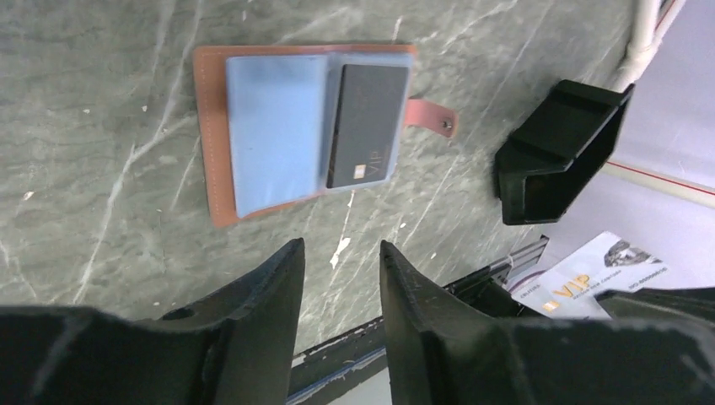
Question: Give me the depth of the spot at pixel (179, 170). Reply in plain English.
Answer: It's about 19.9 cm away.

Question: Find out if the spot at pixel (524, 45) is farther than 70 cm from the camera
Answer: No

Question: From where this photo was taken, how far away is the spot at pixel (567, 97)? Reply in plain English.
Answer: 44.2 cm or so.

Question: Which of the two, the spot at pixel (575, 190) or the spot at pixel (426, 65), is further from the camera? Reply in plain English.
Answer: The spot at pixel (575, 190).

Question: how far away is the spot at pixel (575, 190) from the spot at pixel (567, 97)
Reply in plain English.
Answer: About 12.4 cm apart.

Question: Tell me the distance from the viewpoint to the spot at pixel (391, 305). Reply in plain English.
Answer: Maybe 10.2 cm.

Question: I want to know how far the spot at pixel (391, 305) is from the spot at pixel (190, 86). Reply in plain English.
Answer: Around 15.2 cm, point to point.

